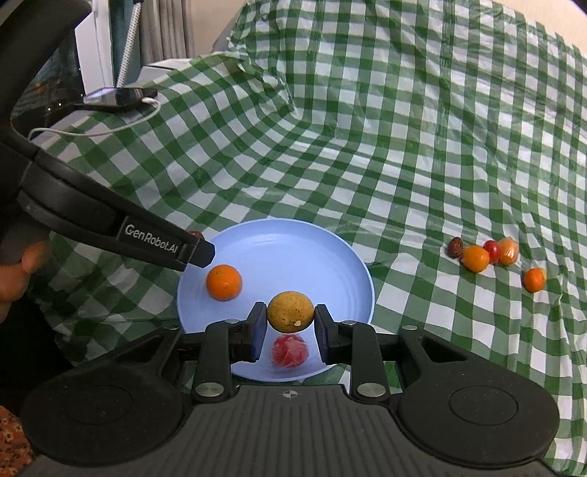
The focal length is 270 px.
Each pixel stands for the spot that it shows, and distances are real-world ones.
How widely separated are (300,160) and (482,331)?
0.409 metres

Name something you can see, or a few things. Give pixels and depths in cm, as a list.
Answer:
- yellow fruit (290,312): 13.5 cm
- red fruit (290,350): 22.1 cm

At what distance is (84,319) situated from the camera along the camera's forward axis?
0.738 feet

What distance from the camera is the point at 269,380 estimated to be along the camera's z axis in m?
0.204

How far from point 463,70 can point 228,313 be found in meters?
0.633

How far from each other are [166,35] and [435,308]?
109.9cm

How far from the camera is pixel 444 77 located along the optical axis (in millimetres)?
433

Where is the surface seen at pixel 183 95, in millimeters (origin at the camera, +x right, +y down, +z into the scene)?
(-183, -250, 386)

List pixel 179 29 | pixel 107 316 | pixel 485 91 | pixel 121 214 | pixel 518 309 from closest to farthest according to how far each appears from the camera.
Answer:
pixel 121 214
pixel 107 316
pixel 518 309
pixel 485 91
pixel 179 29

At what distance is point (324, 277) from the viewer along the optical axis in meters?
0.304

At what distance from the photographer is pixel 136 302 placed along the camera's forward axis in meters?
0.261

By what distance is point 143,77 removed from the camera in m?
0.414

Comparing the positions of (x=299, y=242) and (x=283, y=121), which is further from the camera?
(x=283, y=121)

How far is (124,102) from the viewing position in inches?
11.78

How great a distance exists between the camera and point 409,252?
0.342 m

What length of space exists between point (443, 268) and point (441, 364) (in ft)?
1.000

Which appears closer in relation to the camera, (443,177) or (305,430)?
(305,430)

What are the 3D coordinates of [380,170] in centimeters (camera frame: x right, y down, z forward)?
(16.5, -13.8, 47.8)
